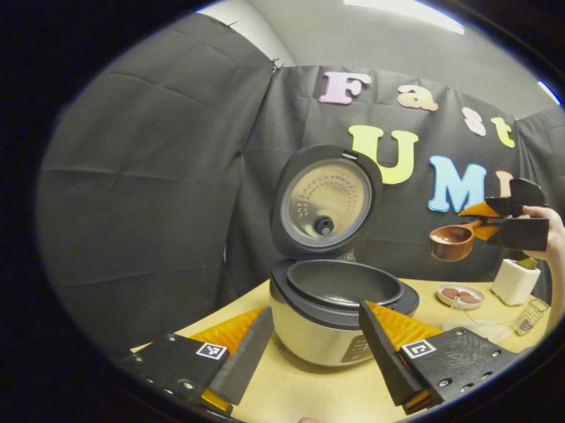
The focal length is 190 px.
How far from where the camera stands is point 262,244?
0.889 metres

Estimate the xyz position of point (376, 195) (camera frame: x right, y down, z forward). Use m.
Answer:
(0.213, -0.043, 0.389)

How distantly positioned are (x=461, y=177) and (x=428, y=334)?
3.328 ft

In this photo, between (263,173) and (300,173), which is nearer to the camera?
(300,173)

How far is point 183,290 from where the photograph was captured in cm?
64.4

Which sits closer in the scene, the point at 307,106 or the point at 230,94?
the point at 230,94

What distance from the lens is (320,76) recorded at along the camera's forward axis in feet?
2.989

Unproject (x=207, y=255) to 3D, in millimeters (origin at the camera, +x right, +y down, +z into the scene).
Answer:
(-338, 216, 766)

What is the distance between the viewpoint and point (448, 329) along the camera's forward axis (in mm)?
217

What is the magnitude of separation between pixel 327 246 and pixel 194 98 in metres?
0.841

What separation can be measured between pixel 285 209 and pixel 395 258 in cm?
68.4

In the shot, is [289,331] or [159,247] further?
[159,247]

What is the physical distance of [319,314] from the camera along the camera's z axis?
0.645 feet

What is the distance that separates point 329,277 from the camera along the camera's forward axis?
1.280 ft

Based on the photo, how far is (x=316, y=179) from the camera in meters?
0.360

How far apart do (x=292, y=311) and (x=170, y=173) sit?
2.178 ft

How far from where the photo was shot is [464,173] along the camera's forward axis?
0.596m

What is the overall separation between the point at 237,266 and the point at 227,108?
906mm

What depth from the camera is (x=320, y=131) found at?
0.868 meters

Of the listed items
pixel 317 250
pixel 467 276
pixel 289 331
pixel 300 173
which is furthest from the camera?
pixel 467 276

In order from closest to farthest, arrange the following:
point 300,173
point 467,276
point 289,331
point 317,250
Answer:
point 289,331, point 300,173, point 317,250, point 467,276

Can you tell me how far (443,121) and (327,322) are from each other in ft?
3.846

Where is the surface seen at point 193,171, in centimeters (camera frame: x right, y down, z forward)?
(-36.8, -18.1, 69.7)
